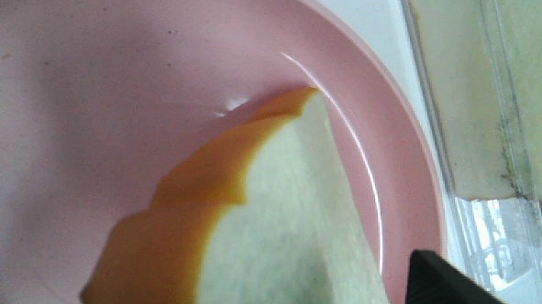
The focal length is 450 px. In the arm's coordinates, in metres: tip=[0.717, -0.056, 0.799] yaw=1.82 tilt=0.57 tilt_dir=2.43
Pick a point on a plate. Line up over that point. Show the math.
Plate: pixel (129, 64)
Where the gripper would land: (215, 240)
Offset right in the picture ≈ -0.031 m
Offset up in the picture ≈ 0.064 m
Picture right, in the arm's axes = (cos(yaw), sin(yaw)) = (cos(1.82), sin(1.82)) = (-0.247, 0.969)
Picture up, in the arm's axes = (-sin(yaw), cos(yaw)) = (-0.969, -0.247)
Move = offset right × picture right + offset up × picture up = -0.031 × (-0.247, 0.969) + 0.064 × (-0.969, -0.247) = (-0.054, -0.046) m
Goal = tip + move = (0.717, -0.056) + (-0.054, -0.046) = (0.663, -0.102) m
Distance to move = √((-0.054)² + (-0.046)²) = 0.071 m
Already lined up (within 0.02 m)? 0.071 ≥ 0.02, so no
